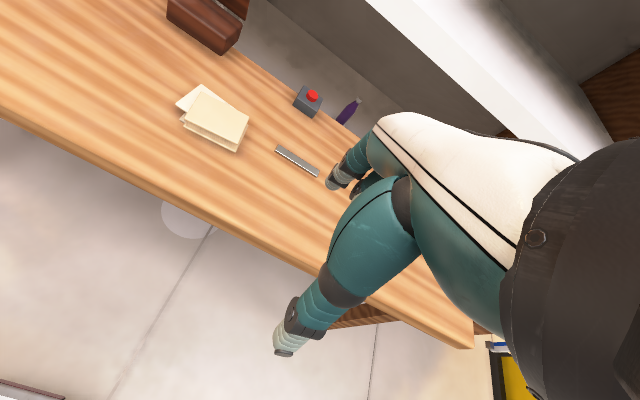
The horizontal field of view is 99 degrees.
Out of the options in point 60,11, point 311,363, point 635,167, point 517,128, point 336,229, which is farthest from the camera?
point 311,363

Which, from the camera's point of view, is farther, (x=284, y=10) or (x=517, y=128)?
(x=284, y=10)

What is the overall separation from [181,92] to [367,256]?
1.865ft

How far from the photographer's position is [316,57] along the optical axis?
1.439 metres

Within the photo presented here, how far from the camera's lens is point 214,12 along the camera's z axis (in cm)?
60.3

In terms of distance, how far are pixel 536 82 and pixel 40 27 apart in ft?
3.699

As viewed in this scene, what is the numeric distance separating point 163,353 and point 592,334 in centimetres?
123.3

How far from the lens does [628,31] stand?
1.200 m

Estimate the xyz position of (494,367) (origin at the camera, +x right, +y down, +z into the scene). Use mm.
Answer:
(1124, 1079, 1783)

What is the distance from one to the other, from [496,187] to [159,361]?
4.020 ft

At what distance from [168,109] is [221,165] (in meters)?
0.138

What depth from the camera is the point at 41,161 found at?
3.400 feet

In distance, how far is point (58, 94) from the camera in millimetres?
418

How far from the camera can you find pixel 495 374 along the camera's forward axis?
1.758 m

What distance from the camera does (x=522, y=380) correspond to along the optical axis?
1667 millimetres

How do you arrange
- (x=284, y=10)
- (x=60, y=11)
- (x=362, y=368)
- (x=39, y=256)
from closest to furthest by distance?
(x=60, y=11) → (x=39, y=256) → (x=362, y=368) → (x=284, y=10)

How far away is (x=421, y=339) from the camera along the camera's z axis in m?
1.608

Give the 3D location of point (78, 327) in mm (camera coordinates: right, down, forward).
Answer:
(-784, 414, 899)

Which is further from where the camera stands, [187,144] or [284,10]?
[284,10]

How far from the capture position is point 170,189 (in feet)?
1.461

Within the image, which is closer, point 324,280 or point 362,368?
point 324,280

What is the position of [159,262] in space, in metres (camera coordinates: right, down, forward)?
(-0.634, 0.247, 1.094)

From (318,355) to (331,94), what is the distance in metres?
1.235
